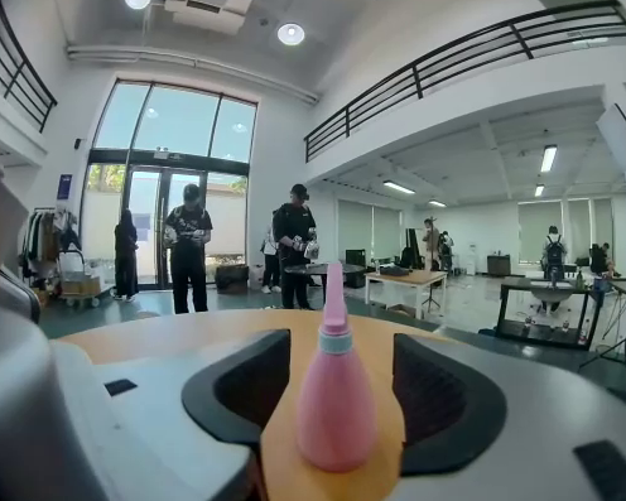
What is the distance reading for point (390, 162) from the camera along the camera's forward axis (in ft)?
8.76

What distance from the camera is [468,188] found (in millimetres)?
3225

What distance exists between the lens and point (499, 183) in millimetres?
2618

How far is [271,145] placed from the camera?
3.41 m

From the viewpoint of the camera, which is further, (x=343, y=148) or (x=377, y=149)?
(x=343, y=148)

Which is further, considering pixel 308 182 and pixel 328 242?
pixel 328 242

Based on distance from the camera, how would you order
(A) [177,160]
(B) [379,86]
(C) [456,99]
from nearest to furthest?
(C) [456,99]
(B) [379,86]
(A) [177,160]

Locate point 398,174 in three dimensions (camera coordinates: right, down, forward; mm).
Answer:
(1538, -1405, 3116)

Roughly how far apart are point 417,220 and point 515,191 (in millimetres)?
2704

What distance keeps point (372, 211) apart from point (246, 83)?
4103 mm

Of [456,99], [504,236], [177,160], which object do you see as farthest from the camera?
[504,236]

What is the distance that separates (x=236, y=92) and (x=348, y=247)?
13.380 feet

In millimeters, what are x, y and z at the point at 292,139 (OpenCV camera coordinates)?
(-478, -2248, 3569)

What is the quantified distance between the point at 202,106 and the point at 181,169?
131.6cm

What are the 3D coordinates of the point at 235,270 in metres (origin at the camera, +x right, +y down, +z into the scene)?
(-1.217, 0.316, 2.944)

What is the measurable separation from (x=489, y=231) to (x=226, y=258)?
6173 millimetres

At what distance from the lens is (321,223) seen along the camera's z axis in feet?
13.04

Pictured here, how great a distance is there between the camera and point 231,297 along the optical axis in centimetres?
273.8

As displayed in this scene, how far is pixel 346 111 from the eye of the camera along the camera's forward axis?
2590 mm

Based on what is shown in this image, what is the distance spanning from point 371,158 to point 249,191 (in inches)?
85.75

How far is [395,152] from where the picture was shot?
2381mm

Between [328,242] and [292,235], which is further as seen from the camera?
[328,242]

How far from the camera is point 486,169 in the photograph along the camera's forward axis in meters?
2.26
